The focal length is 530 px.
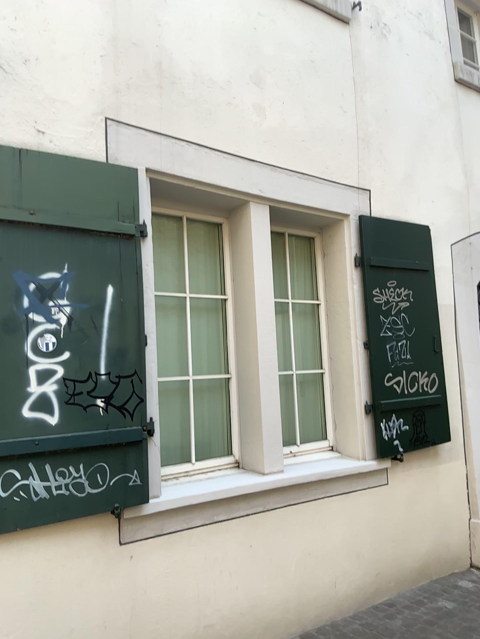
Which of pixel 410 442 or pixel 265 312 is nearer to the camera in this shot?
pixel 265 312

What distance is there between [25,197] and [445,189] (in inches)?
135

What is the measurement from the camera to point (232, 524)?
2.92 meters

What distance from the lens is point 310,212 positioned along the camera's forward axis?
142 inches

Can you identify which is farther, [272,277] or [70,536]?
[272,277]

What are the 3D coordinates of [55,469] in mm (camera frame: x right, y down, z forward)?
(-801, 654, 2301)

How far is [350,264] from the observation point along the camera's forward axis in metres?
3.71

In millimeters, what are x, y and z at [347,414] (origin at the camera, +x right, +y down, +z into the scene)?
(743, 675, 3725)

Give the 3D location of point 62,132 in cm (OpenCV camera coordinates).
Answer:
(-86, -89, 256)

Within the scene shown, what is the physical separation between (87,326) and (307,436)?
1900 mm

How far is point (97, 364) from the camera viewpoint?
2471mm

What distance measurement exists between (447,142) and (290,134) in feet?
6.10

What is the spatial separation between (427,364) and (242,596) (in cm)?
214

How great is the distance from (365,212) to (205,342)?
1.53 meters

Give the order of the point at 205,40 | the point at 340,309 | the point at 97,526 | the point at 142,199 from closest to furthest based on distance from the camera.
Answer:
the point at 97,526 → the point at 142,199 → the point at 205,40 → the point at 340,309

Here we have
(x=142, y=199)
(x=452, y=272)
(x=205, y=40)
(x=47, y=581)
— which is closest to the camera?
(x=47, y=581)

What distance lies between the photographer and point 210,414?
3.31m

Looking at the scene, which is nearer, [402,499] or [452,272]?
[402,499]

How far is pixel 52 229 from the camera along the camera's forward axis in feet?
8.00

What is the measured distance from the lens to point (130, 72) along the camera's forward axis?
281 cm

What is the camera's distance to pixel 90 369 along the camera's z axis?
96.4 inches

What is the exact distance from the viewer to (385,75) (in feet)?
13.6

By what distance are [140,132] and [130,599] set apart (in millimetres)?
2317
